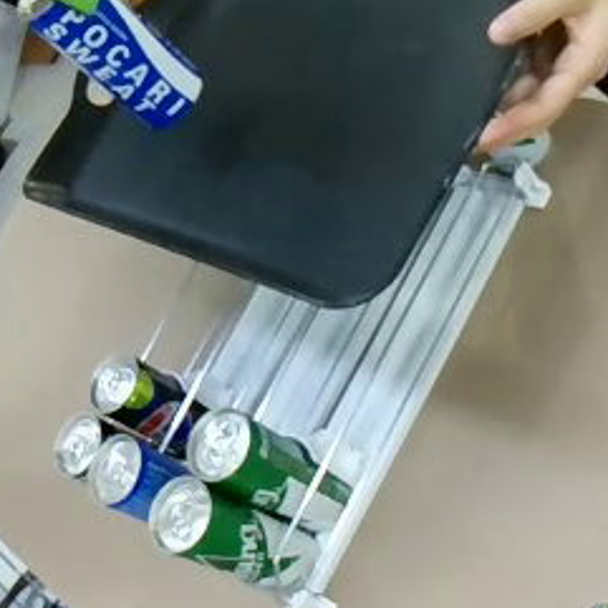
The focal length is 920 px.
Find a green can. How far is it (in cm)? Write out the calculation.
Location: (205, 528)
Endpoints: (217, 567), (246, 508)
Size in the image = sqrt((246 - 217)^2 + (567 - 508)^2) = 66 px
True size ≈ 4.4 cm
Depth = focal length * true size / size in the image = 920 * 4.4 / 66 = 61.3 cm
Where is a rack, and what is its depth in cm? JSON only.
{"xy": [334, 377], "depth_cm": 74.0}
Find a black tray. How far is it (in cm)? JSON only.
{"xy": [344, 56], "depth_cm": 62.5}
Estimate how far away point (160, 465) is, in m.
0.635
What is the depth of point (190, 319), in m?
0.868
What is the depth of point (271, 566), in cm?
63.0
